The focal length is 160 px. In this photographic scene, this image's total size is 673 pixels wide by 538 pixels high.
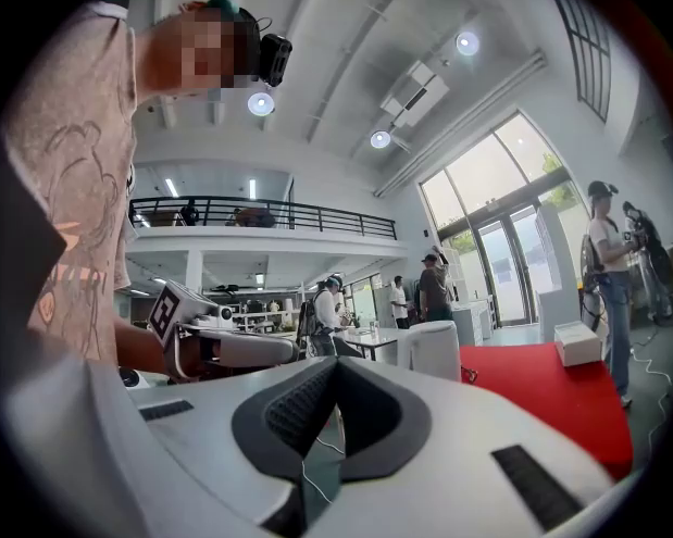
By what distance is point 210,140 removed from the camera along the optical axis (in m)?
2.779

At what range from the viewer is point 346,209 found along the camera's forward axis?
3.859 meters

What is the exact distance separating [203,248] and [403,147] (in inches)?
183.62

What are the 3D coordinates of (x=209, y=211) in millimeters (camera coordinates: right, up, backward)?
(-2542, 1158, -2717)

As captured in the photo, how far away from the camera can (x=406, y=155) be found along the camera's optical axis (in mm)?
3486

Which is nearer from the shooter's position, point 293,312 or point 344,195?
point 293,312

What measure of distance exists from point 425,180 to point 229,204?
4.733 metres

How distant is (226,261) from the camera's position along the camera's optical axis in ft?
10.680

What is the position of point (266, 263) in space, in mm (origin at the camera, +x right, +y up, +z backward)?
(-1590, 126, -3590)

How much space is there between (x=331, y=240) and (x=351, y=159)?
2.607m

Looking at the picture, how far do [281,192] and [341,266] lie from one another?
275.7 cm

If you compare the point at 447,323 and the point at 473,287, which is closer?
the point at 447,323

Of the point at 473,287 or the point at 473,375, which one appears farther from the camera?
the point at 473,287

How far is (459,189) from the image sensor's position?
2.918 m

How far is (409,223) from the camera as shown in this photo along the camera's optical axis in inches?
152.55

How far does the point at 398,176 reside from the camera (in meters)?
3.735

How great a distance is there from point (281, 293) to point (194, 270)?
62.21 inches

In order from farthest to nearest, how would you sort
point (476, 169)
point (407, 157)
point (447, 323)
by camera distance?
point (407, 157) → point (476, 169) → point (447, 323)

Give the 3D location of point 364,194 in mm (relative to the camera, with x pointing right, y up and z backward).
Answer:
(767, 2049, -4219)

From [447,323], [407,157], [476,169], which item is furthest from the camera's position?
[407,157]

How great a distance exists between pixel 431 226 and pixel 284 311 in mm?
3578

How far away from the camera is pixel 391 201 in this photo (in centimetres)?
436.9

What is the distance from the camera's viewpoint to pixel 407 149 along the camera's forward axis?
3.221 metres
